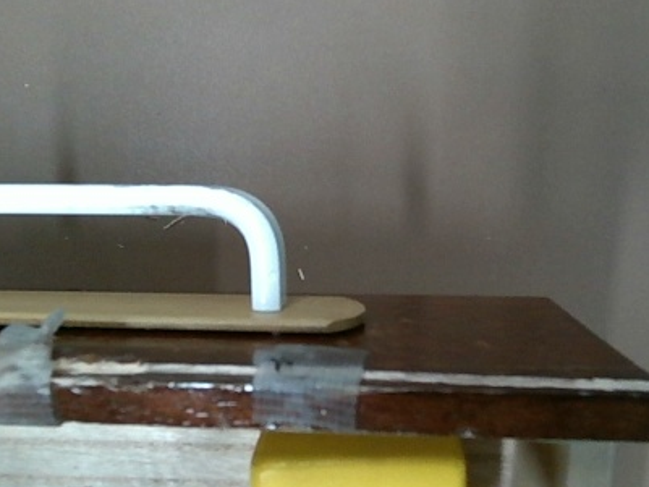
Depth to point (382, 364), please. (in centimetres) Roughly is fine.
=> about 12 centimetres
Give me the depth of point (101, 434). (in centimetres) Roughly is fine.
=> about 20 centimetres
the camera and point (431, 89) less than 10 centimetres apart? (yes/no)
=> no
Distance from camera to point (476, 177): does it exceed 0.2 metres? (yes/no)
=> yes
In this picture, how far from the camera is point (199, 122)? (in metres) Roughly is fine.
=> about 0.30 metres
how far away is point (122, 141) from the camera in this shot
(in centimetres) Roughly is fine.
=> about 31 centimetres
